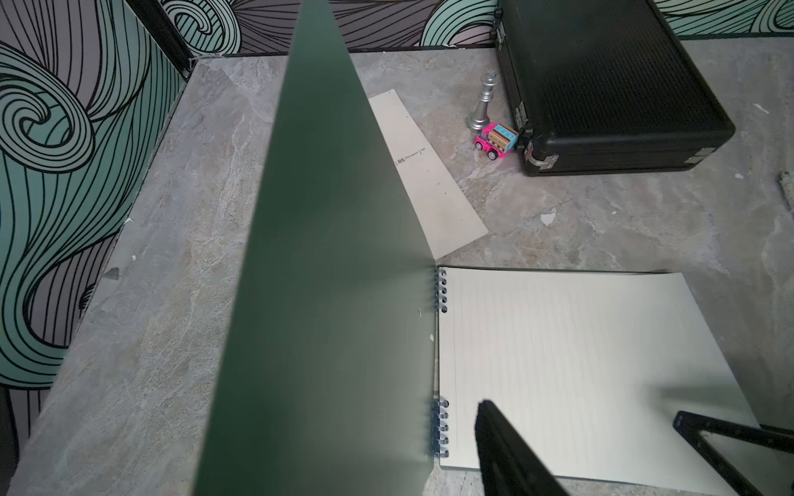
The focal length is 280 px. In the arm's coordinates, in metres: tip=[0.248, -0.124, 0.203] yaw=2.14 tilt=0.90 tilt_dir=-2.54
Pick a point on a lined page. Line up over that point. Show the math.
Lined page: pixel (588, 352)
Spot straight below the gripper: (401, 397)
Offset right in the picture ~ 0.190 m
Offset up in the picture ~ 0.037 m
Picture right, in the arm's axes = (cos(yaw), sin(yaw)) = (cos(2.14), sin(2.14)) = (-0.539, 0.842)
Picture up, in the arm's axes = (-sin(yaw), cos(yaw)) = (-0.842, -0.539)
Move = offset right * picture right + offset up * picture up = 0.190 * (-0.539, 0.842) + 0.037 * (-0.842, -0.539) = (-0.134, 0.140) m
Goal = tip + move = (0.248, -0.124) + (-0.134, 0.140) = (0.114, 0.016) m
Length of the move = sqrt((-0.134)**2 + 0.140**2) = 0.194 m
Lined up before moving (within 0.02 m)? 0.194 >= 0.02, so no
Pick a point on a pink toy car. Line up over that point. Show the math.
Pink toy car: pixel (497, 138)
Spot straight below the gripper: (401, 397)
Offset right in the picture ~ 0.129 m
Offset up in the picture ~ 0.277 m
Picture right, in the arm's axes = (cos(yaw), sin(yaw)) = (cos(2.14), sin(2.14)) = (-0.539, 0.842)
Picture up, in the arm's axes = (-sin(yaw), cos(yaw)) = (-0.842, -0.539)
Move = offset right * picture right + offset up * picture up = 0.129 * (-0.539, 0.842) + 0.277 * (-0.842, -0.539) = (-0.303, -0.041) m
Goal = tip + move = (0.248, -0.124) + (-0.303, -0.041) = (-0.055, -0.165) m
Length of the move = sqrt((-0.303)**2 + (-0.041)**2) = 0.306 m
Lined up before moving (within 0.02 m)? 0.306 >= 0.02, so no
